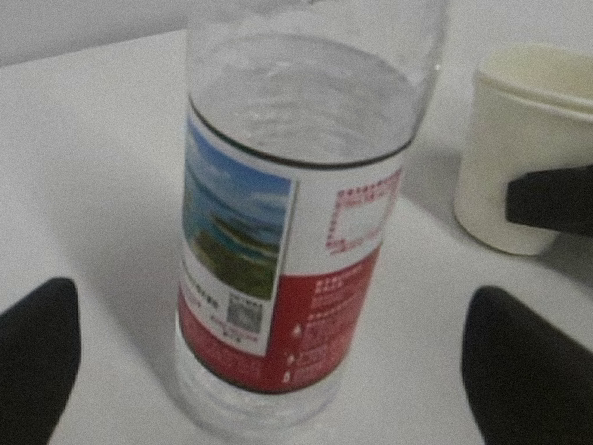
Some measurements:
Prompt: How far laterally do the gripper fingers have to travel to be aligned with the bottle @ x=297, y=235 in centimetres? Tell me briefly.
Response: Estimate: 0.5 centimeters right.

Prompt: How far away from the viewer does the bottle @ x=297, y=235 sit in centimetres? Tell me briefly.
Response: Roughly 13.5 centimeters.

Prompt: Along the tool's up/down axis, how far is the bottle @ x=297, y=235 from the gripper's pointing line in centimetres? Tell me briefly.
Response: 0.7 centimeters up in the wrist view.

